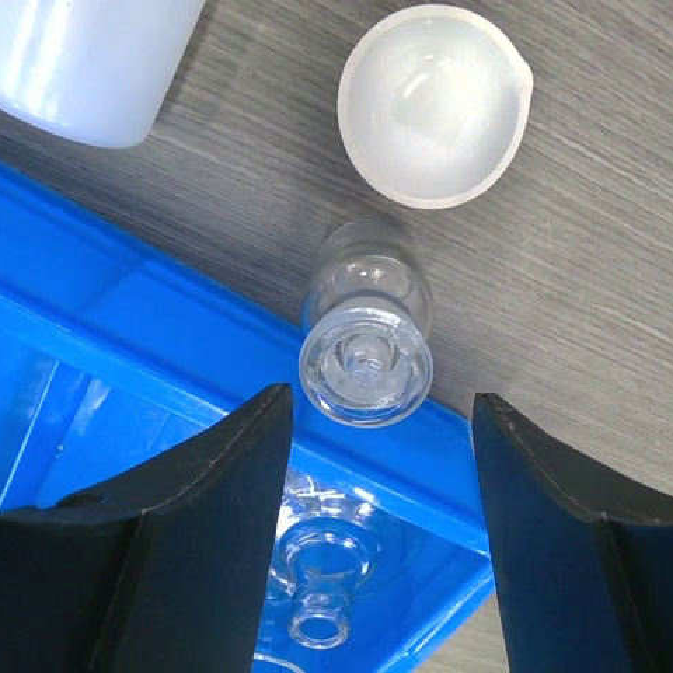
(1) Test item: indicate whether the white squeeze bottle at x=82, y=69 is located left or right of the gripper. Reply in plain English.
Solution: With the gripper as reference, the white squeeze bottle at x=82, y=69 sits to the left.
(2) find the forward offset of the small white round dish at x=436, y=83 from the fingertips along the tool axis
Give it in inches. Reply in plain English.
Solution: The approach depth from the fingertips to the small white round dish at x=436, y=83 is about 4 in.
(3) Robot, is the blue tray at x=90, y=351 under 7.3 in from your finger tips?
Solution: Yep.
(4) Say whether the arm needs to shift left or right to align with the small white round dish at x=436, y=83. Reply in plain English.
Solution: From the hand's current position, the small white round dish at x=436, y=83 is to the right.
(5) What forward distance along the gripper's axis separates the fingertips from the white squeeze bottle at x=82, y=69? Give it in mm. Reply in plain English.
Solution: Measured along the approach axis, the fingertips are short of the white squeeze bottle at x=82, y=69 by 77 mm.
